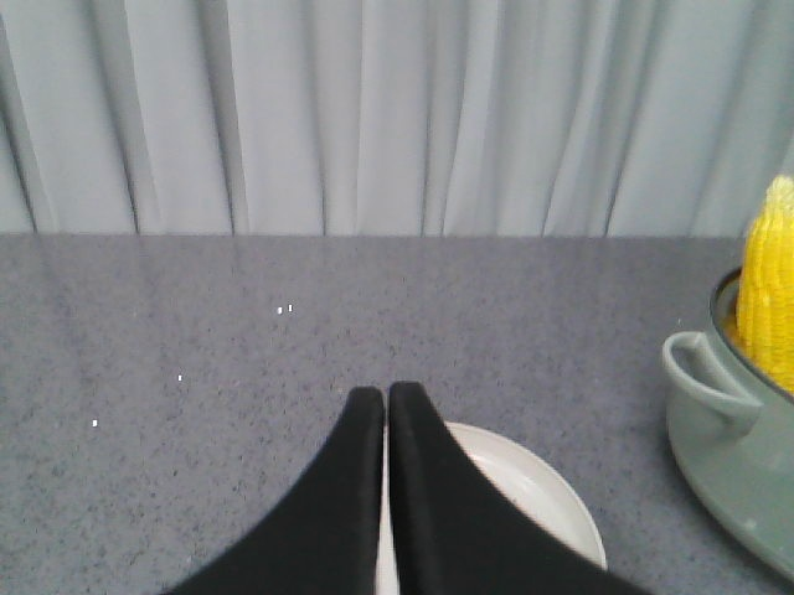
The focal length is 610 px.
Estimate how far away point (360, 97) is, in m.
0.71
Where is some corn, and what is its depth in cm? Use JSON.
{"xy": [764, 306], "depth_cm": 40.2}
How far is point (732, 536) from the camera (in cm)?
42.1
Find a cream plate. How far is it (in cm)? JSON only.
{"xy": [522, 476], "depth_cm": 44.0}
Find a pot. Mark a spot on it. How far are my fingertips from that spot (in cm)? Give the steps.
Where the fingertips would meet: pixel (383, 426), depth ~ 12.0 cm
Pot: pixel (728, 414), depth ~ 36.3 cm
Forward = object depth - fingertip depth = 36.3 - 12.0 = 24.3 cm
Right of the fingertips ~ 20.3 cm
Down from the fingertips ~ 5.3 cm
Distance = sqrt(forward**2 + right**2 + down**2) = sqrt(24.3**2 + 20.3**2 + 5.3**2) = 32.1 cm
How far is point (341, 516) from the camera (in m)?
0.07
